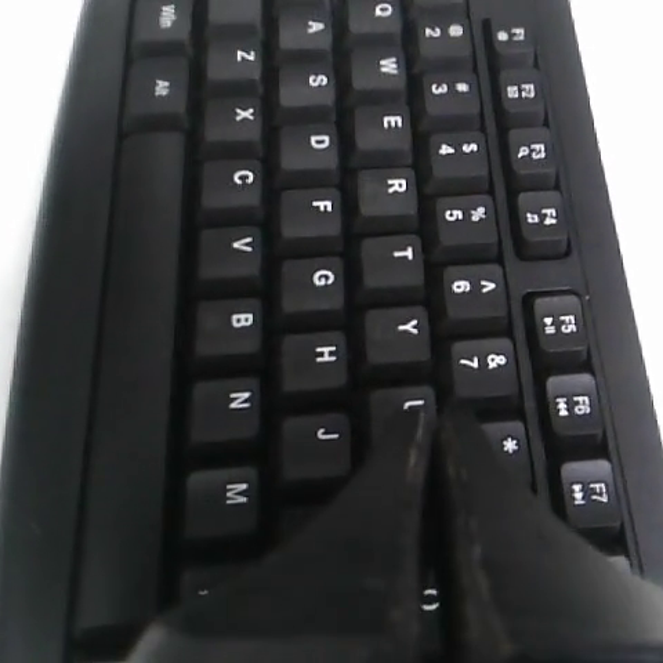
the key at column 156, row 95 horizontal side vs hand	left
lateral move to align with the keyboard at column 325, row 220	1.0 inches left
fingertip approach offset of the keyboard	2.4 inches
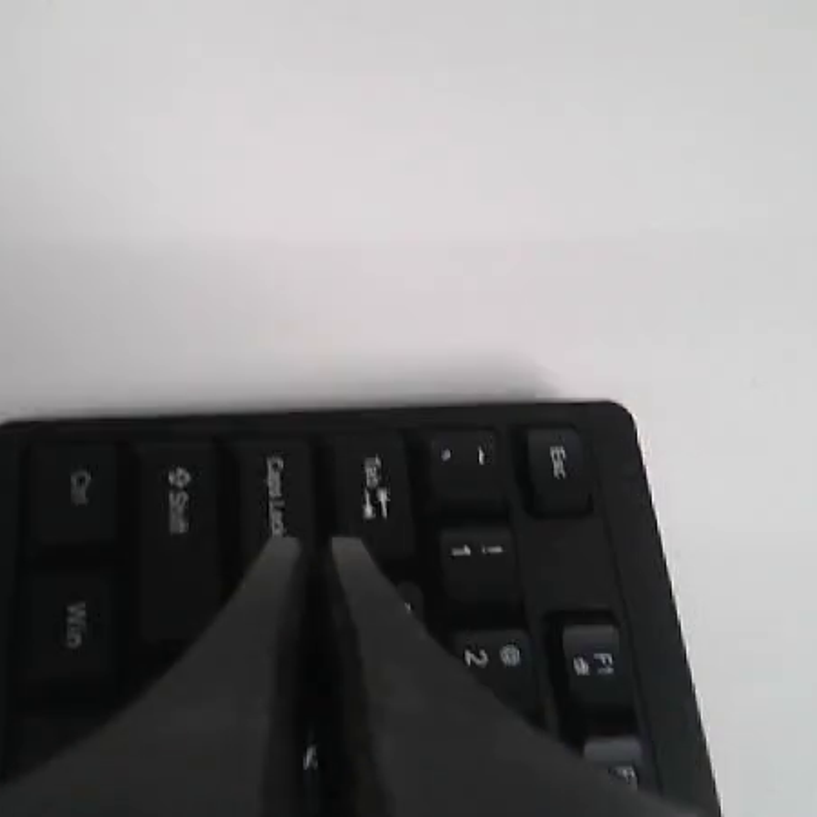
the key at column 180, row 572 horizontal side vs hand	left
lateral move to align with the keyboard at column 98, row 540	1.5 inches left
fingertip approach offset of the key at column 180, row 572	1.7 inches
